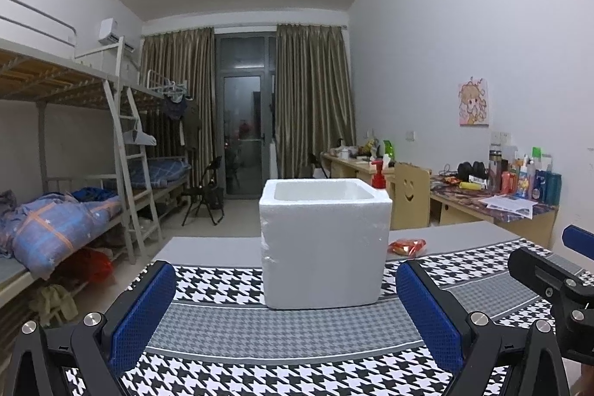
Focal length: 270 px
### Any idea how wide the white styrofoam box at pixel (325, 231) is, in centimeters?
16.6

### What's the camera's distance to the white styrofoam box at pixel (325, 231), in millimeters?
327

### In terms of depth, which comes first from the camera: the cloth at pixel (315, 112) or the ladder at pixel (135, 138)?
ladder

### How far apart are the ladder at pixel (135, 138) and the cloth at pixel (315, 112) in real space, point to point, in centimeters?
265.7

